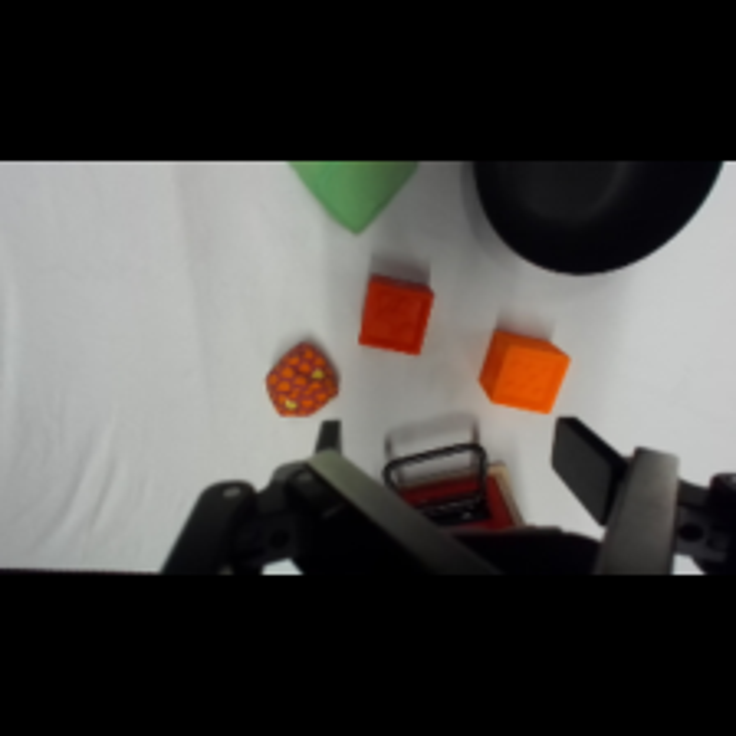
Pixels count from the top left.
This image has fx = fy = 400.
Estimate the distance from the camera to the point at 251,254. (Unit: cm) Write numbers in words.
thirty-eight centimetres
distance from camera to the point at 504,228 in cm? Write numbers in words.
thirty-two centimetres
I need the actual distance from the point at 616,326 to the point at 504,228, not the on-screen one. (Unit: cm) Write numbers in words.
sixteen centimetres
